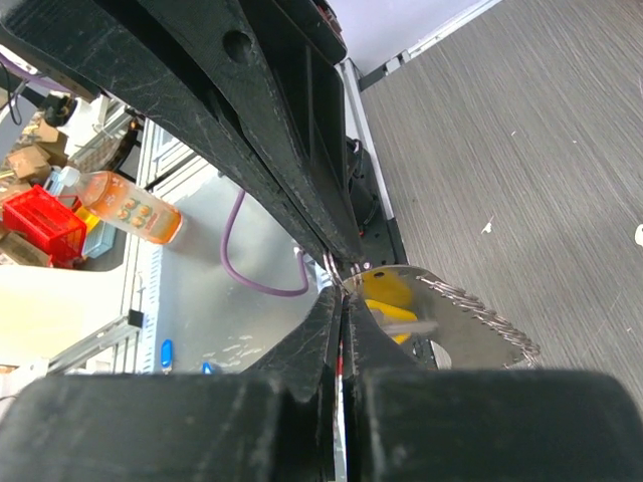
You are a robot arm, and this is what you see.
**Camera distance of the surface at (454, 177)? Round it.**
20 inches

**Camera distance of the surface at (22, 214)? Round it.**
109 inches

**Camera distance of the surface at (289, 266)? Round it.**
25 inches

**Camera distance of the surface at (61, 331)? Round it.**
65 inches

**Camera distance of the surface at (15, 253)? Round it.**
104 inches

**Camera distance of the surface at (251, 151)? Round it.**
5 inches

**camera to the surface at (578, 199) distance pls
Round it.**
16 inches

